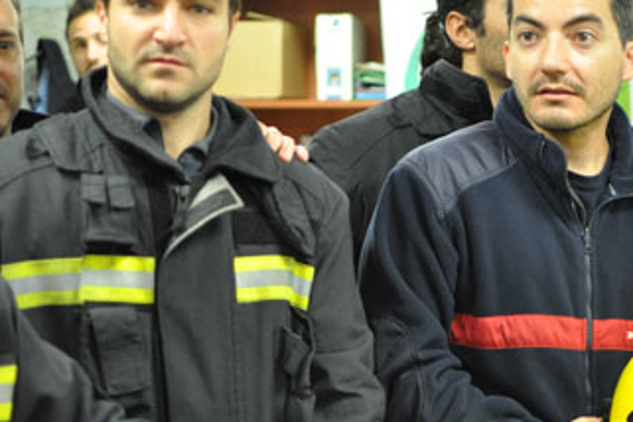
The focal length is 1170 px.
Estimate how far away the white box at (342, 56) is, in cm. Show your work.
Edge pixels: (338, 13), (338, 101)
Physical size: about 35.1 cm
Size in pixels = 101 - 13 = 88 px
Depth = focal length * physical size / size in pixels = 1170 * 35.1 / 88 = 466.7 cm
